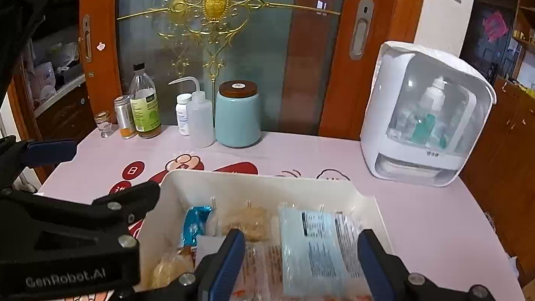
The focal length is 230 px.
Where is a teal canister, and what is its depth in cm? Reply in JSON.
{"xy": [238, 102], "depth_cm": 45.7}
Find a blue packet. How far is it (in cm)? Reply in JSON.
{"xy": [195, 220], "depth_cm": 32.6}
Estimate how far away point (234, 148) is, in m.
0.524
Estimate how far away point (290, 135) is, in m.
0.605
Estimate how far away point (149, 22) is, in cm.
41.5
